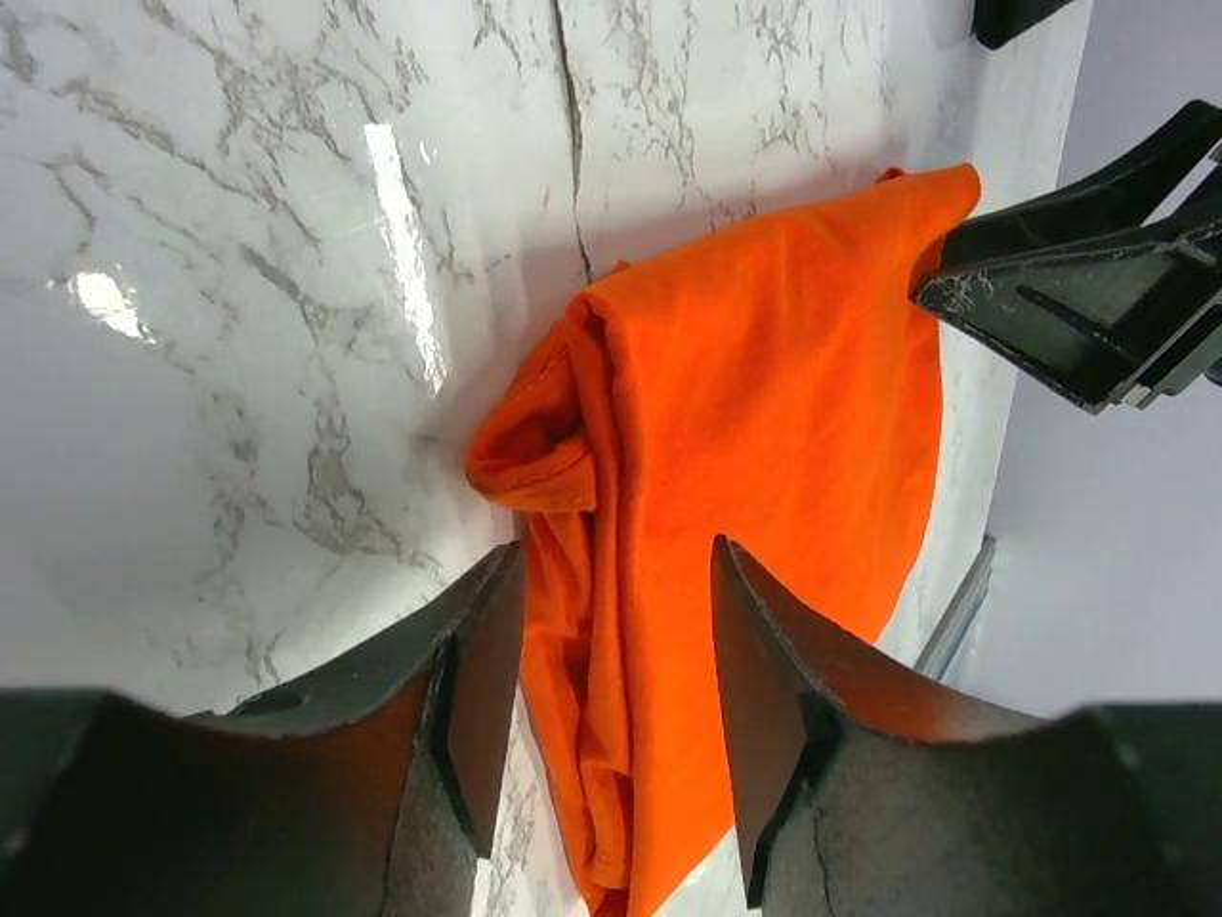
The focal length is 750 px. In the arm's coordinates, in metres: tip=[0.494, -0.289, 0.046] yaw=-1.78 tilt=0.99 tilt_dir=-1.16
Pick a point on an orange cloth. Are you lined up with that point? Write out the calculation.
Orange cloth: at (739, 386)
Spot straight below the gripper: (546, 529)
Gap right in the image ≈ 0.060 m
Gap up in the image ≈ 0.020 m
Image right, in the arm's axes = (cos(yaw), sin(yaw)) = (cos(-1.78), sin(-1.78)) = (-0.208, -0.978)
Image up, in the arm's axes = (-sin(yaw), cos(yaw)) = (0.978, -0.208)
Move = gap right · image right + gap up · image up = 0.060 · (-0.208, -0.978) + 0.020 · (0.978, -0.208) = (0.007, -0.063) m
Goal = tip + move = (0.494, -0.289) + (0.007, -0.063) = (0.501, -0.352) m
Distance to move = √(0.007² + (-0.063)²) = 0.063 m
Lined up (within 0.02 m)? 0.063 ≥ 0.02, so no
